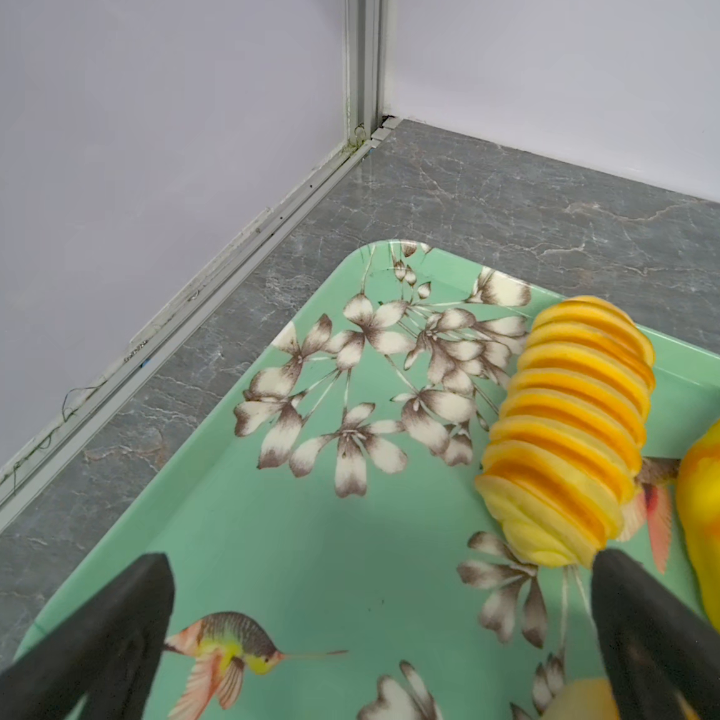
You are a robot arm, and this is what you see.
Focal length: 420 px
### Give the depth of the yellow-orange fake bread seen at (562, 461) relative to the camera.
18.0 centimetres

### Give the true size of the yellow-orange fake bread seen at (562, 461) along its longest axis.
13.9 centimetres

